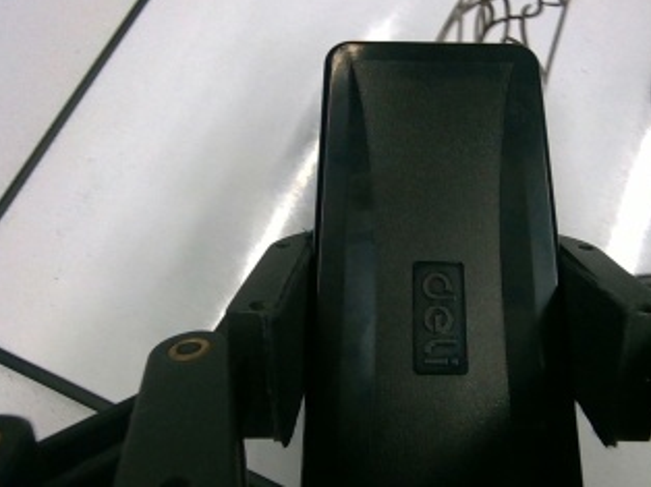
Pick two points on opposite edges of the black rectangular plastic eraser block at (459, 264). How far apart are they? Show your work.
True size ≈ 4.1 cm
Edge pixels: (318, 264), (554, 264)
Apparent size = 554 - 318 = 236 px
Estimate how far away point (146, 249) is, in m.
0.12
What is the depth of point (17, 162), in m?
0.13
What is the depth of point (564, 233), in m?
0.12
